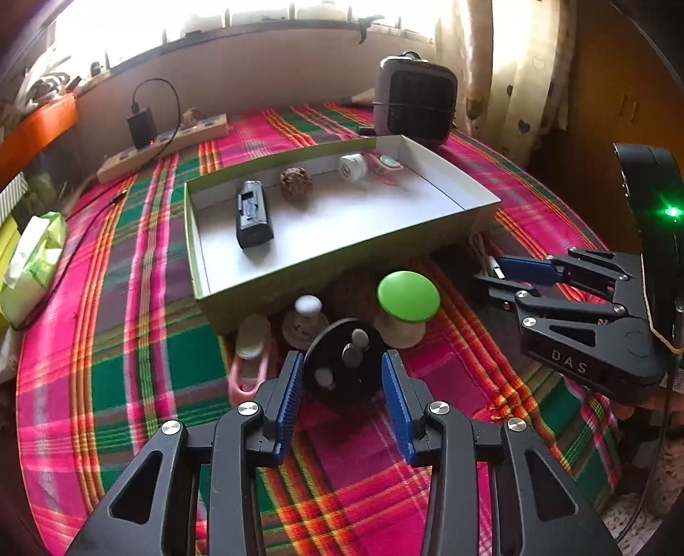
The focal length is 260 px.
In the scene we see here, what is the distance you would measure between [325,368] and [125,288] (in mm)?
180

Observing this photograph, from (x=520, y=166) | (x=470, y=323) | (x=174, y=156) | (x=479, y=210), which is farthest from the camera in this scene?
(x=520, y=166)

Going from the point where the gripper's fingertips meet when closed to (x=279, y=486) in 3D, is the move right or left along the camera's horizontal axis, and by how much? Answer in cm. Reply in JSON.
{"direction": "left", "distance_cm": 3.0}

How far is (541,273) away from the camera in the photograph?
5.78 inches

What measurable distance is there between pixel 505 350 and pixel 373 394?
98 mm

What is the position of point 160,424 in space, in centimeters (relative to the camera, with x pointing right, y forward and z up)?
(-10.3, 10.9, -7.6)

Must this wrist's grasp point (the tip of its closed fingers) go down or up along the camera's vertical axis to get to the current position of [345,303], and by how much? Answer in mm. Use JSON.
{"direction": "up", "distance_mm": 28}

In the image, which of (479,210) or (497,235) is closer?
(479,210)

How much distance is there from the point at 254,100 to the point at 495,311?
59.1cm

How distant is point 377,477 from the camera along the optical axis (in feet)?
0.341

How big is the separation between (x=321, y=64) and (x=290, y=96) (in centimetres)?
10.7

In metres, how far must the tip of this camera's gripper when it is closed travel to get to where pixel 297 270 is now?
0.050

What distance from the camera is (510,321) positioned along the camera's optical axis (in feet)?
0.529

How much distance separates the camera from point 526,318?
0.108 metres

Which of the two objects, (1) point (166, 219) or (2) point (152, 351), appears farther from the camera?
(1) point (166, 219)

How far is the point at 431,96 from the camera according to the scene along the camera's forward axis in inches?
10.56

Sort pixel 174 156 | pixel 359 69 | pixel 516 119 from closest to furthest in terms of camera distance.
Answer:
pixel 174 156 < pixel 359 69 < pixel 516 119

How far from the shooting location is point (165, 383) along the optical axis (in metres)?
0.124

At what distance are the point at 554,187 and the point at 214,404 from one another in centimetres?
118.4

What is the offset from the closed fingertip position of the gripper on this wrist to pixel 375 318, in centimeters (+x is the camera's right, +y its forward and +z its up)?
(2.0, 1.9, 1.9)

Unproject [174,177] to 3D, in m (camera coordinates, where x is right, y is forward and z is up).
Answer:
(-0.215, 0.267, 0.146)

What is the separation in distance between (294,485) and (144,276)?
18.7cm

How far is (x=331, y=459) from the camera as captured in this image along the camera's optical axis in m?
0.109

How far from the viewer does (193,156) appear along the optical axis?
302mm

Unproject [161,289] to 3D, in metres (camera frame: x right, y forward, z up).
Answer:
(-0.134, 0.163, 0.001)

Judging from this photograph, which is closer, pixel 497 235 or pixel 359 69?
pixel 497 235

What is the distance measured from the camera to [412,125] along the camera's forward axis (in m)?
0.302
